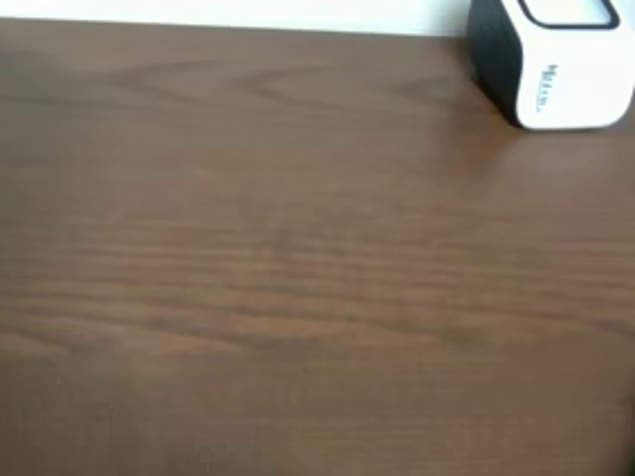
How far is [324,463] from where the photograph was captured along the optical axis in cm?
27.0

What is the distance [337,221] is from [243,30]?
0.25 metres

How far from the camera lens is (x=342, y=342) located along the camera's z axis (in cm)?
31.9

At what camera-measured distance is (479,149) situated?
18.40 inches

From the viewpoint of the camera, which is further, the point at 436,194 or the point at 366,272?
the point at 436,194

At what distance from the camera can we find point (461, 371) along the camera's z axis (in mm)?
314

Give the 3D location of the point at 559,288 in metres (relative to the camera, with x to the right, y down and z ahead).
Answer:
(0.121, 0.025, 0.367)

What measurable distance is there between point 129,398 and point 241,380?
45 millimetres

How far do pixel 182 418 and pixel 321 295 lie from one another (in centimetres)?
9.4

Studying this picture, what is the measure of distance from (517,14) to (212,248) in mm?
258

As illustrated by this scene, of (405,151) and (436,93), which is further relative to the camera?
(436,93)

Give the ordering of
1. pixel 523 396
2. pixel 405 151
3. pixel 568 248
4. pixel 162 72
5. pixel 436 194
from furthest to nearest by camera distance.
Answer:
pixel 162 72 → pixel 405 151 → pixel 436 194 → pixel 568 248 → pixel 523 396

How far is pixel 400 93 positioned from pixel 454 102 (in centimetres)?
3.8

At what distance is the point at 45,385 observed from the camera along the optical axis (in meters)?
0.28

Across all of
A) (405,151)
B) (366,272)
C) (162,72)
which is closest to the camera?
(366,272)

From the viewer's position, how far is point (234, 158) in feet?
1.41

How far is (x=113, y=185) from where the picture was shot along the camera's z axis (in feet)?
1.29

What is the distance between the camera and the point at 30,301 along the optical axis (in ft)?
1.04

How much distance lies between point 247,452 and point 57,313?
0.355ft

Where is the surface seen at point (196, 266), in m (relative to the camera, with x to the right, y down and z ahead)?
(-0.058, 0.014, 0.349)

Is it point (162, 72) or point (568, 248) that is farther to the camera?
point (162, 72)

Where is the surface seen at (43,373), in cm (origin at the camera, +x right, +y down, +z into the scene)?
(-10.9, 5.4, 28.7)

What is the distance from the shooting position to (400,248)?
1.238ft
